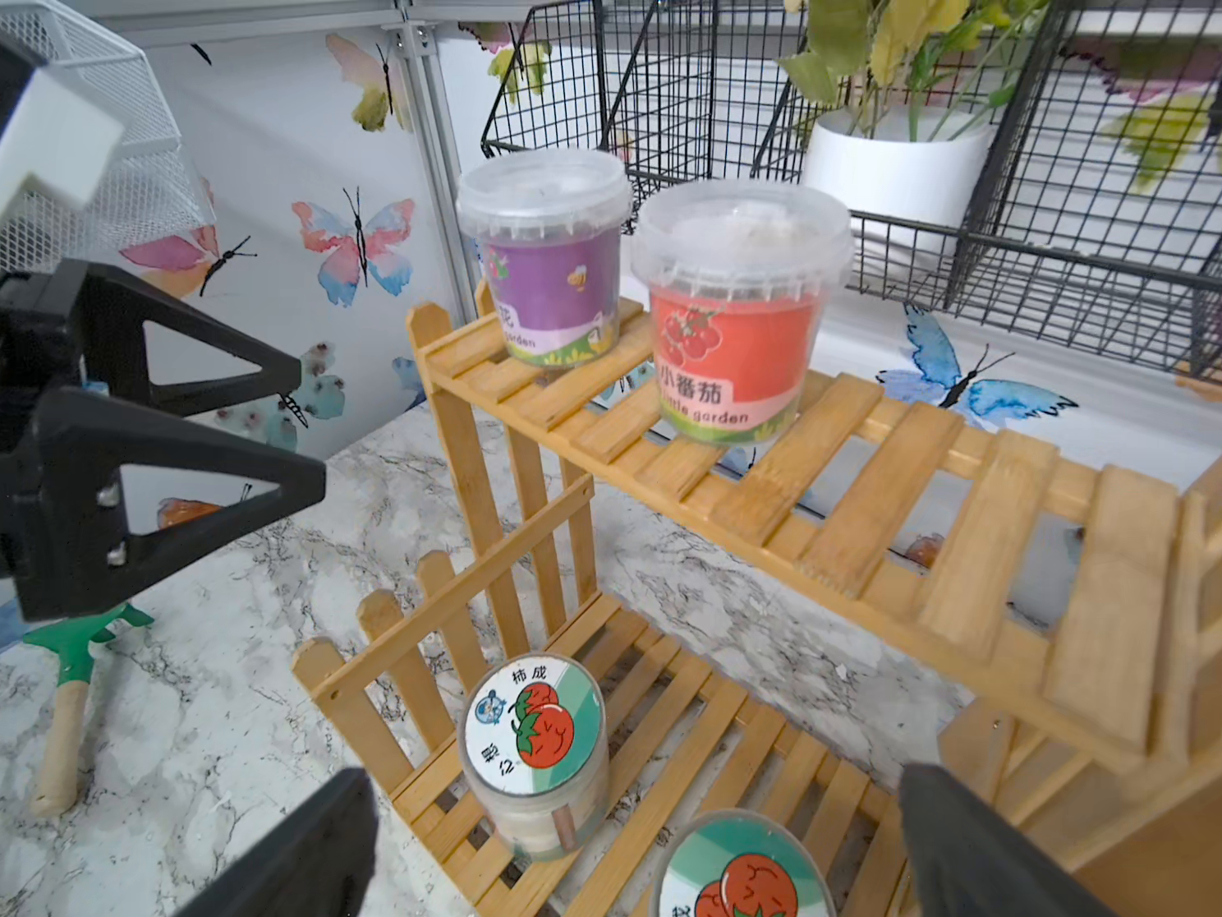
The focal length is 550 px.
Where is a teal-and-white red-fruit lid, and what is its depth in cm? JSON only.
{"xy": [535, 707], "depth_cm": 31.6}
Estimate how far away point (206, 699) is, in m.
0.44
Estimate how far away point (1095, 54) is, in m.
0.31
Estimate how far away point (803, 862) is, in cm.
25.8
